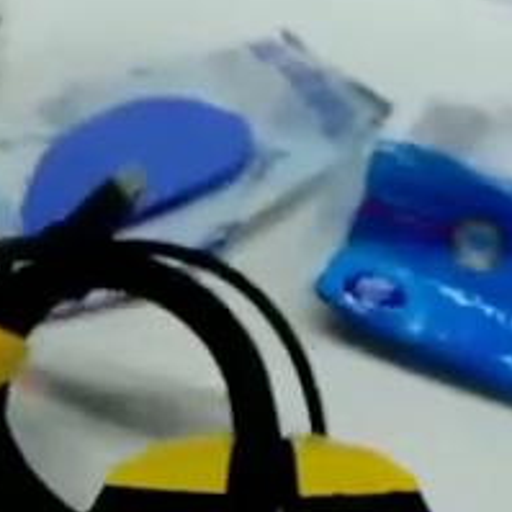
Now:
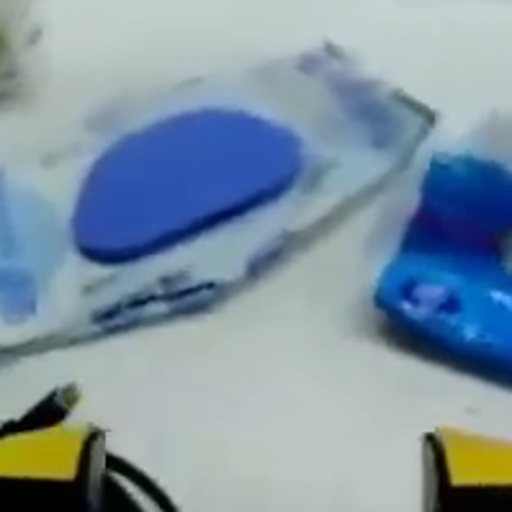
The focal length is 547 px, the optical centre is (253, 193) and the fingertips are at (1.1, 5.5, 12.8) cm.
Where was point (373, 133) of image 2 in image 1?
[323, 122]
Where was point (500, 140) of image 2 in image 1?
[446, 130]
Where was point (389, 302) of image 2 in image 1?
[331, 294]
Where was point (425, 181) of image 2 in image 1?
[370, 171]
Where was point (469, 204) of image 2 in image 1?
[417, 196]
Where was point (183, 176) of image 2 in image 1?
[132, 164]
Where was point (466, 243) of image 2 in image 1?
[418, 236]
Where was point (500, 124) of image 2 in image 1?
[445, 114]
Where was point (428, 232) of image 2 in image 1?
[377, 224]
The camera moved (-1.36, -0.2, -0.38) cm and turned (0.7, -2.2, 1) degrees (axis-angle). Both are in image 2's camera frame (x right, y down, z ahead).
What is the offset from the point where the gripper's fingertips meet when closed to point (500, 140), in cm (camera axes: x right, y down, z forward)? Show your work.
In image 1: (446, 130)
Lens distortion: too large to triangulate
Depth: about 17.1 cm
Right of the camera: about 8.3 cm
Down from the camera: about -1.8 cm
Offset = (right, down, depth) - fingertips = (8.3, -1.8, 17.1) - (1.1, 5.5, 12.8) = (7.2, -7.3, 4.3) cm
Between the fingers? no
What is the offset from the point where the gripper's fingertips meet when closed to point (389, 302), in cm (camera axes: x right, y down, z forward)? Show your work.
In image 1: (331, 294)
Lens distortion: too large to triangulate
Depth: about 18.3 cm
Right of the camera: about 4.7 cm
Down from the camera: about 3.8 cm
Offset = (right, down, depth) - fingertips = (4.7, 3.8, 18.3) - (1.1, 5.5, 12.8) = (3.6, -1.7, 5.5) cm
Between the fingers? no
